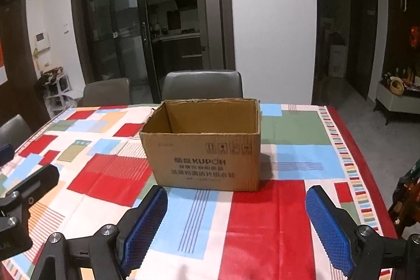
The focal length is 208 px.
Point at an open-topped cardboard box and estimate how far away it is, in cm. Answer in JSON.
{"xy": [205, 157], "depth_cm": 38.3}
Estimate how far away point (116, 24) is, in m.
1.49
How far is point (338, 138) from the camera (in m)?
0.58
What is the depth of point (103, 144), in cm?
61.6
